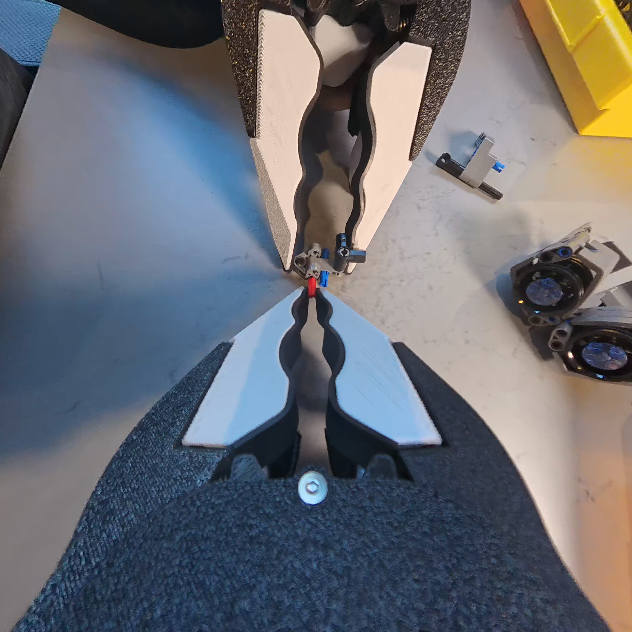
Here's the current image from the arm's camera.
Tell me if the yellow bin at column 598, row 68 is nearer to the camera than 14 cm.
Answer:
no
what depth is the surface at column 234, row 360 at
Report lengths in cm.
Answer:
Roughly 8.7 cm from the viewpoint.
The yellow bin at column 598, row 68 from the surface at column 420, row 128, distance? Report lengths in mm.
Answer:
Close to 208 mm.
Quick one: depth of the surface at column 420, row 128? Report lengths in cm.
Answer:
The depth is 12.3 cm.
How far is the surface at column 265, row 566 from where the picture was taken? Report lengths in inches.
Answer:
The surface at column 265, row 566 sits about 1.6 in away.
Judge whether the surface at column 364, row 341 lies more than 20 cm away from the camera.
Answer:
no
